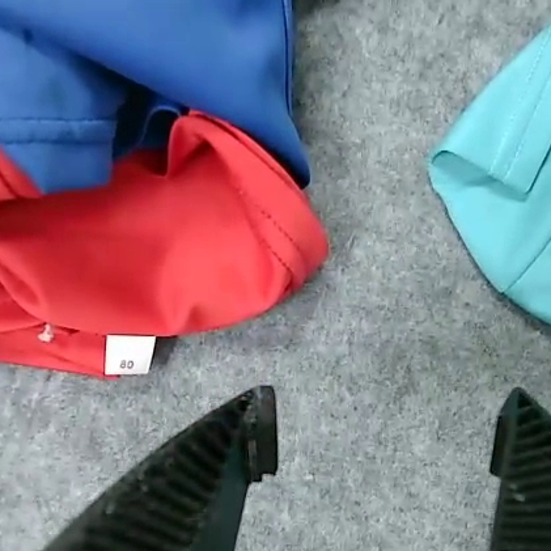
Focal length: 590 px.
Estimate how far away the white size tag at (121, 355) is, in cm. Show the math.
Real span ~ 1.5 cm
Endpoints: (105, 355), (152, 355)
Span in pixels = 152 - 105 = 47 px
Distance = focal length * real span / span in pixels = 590 * 1.5 / 47 = 18.8 cm
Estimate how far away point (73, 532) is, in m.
0.086
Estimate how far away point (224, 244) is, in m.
0.191
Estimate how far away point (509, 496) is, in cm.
9.6
